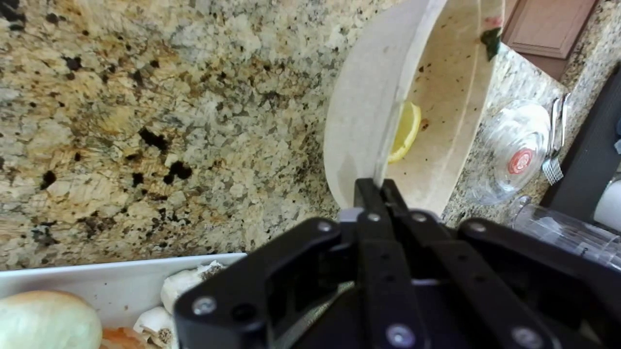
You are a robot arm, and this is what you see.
**Estimate how far from the lens the dark green leafy scrap at 491,42 is.**
243 mm

**Estimate how far from the lens the surface at 362,106 is.**
175 mm

**Estimate how far from the lens the surface at 109,129 is.**
311 mm

**Estimate how far from the lens the surface at 315,191 is.**
462 mm

**Estimate how far from the lens the surface at 120,158 is.**
325 mm

